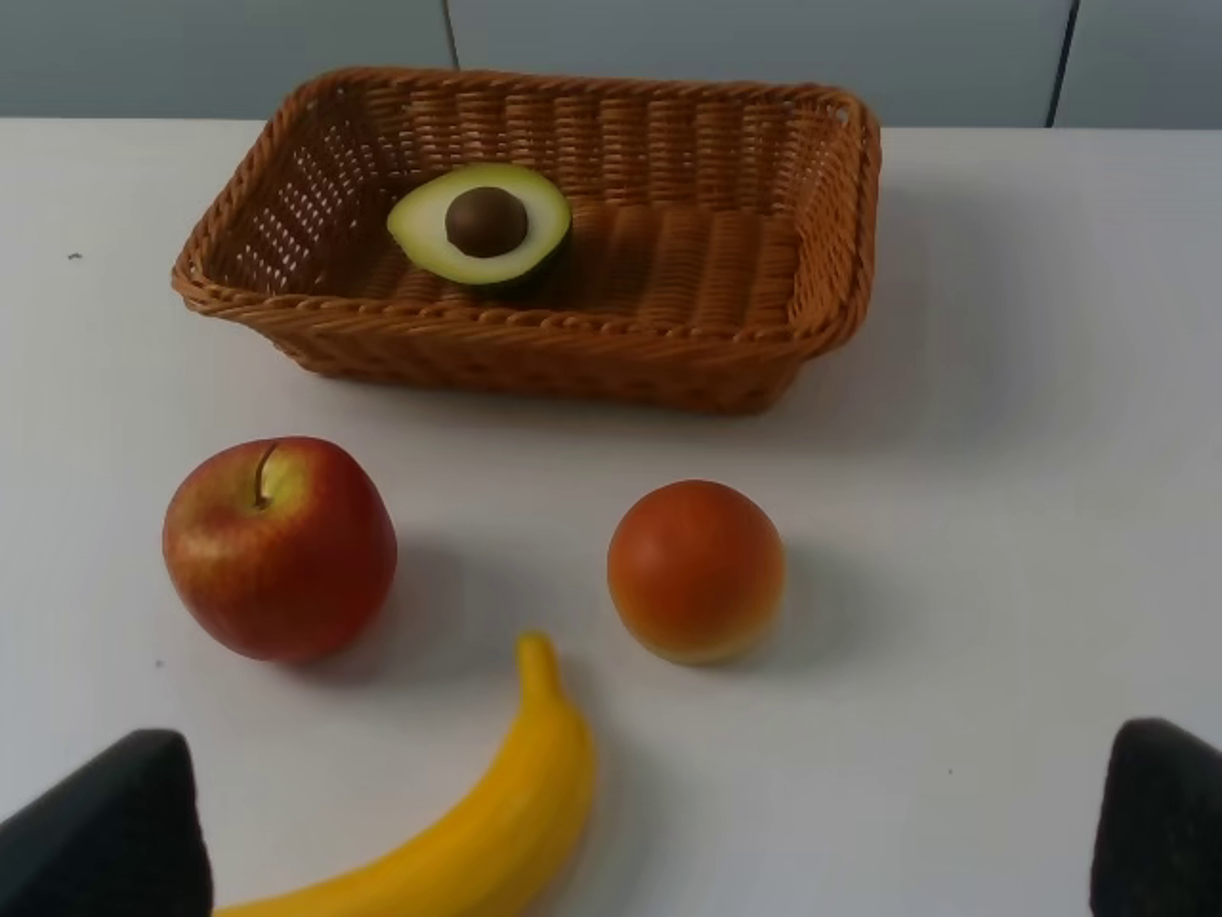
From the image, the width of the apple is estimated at 8 cm.
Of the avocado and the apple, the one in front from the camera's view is the apple.
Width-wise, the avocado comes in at 8 cm.
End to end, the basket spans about 30 cm.
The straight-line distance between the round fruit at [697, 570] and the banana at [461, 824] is 11 cm.
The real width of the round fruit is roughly 6 cm.
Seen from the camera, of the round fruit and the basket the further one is the basket.
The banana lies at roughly 36 cm from the camera.
